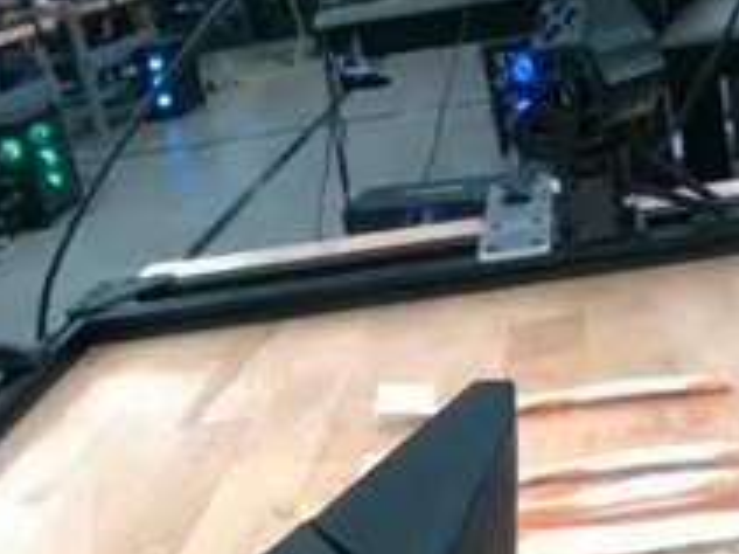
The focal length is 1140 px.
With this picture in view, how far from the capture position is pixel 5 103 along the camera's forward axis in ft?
16.642

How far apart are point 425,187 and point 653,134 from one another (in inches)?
110.09

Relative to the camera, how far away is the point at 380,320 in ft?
2.463

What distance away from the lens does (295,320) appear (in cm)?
78.3

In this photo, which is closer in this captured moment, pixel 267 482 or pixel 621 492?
pixel 621 492

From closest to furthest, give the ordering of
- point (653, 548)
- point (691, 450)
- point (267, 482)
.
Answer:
point (653, 548) < point (691, 450) < point (267, 482)

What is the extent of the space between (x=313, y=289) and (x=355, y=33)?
0.703m

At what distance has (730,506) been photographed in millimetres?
455

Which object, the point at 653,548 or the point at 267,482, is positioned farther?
the point at 267,482

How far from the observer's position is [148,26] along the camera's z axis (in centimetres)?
560.6

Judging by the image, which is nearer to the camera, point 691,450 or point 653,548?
point 653,548

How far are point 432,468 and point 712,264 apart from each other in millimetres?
673

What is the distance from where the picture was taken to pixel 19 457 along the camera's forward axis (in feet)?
2.180

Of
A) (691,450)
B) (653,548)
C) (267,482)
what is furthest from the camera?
(267,482)

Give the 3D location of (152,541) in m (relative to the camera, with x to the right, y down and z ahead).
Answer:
(-0.096, 0.120, 0.544)

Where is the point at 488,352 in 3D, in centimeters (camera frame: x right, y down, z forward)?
(7.2, 4.4, 66.8)

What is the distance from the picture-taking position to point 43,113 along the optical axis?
500.9cm

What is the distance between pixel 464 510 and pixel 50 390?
711 mm

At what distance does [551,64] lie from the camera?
72.6 centimetres

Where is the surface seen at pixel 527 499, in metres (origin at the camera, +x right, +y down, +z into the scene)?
(0.070, 0.097, 0.495)

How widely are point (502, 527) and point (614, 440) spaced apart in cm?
45.7

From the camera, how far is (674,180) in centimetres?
81.3

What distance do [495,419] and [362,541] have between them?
24 millimetres
